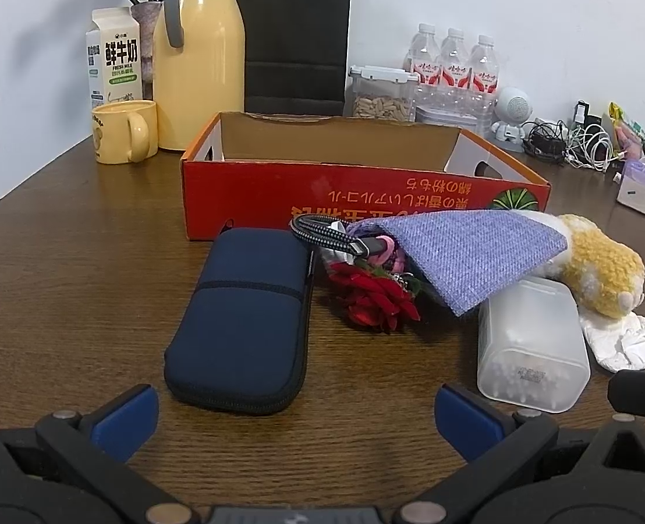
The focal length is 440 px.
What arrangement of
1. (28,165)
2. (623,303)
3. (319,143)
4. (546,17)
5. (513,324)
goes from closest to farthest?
(513,324) < (623,303) < (319,143) < (546,17) < (28,165)

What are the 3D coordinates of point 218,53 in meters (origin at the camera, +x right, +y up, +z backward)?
(-0.143, 0.297, -0.554)

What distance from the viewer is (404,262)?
274 millimetres

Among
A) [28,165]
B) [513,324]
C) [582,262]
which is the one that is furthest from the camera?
[28,165]

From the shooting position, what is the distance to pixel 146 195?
1.477ft

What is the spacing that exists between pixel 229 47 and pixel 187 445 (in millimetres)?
550

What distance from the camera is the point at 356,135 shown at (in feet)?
1.807

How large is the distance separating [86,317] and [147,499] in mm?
240

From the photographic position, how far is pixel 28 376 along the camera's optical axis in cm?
20.7

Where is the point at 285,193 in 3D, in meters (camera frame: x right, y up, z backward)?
(-0.029, 0.055, -0.344)

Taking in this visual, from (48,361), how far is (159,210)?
8.86 inches

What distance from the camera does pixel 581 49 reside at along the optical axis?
0.783 meters

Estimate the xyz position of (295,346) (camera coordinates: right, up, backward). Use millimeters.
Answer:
(-14, -43, -222)

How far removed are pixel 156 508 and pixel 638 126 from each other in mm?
1206

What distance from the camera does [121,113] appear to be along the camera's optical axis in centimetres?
51.1

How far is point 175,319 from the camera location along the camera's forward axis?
10.59 inches

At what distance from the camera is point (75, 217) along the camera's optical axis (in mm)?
397

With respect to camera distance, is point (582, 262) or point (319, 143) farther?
point (319, 143)

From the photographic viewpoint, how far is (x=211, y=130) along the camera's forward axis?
1.474 ft

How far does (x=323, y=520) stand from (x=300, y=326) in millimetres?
178

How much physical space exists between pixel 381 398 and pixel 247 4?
676 mm

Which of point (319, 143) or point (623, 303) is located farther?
point (319, 143)

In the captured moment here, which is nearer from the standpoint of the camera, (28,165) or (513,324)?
(513,324)
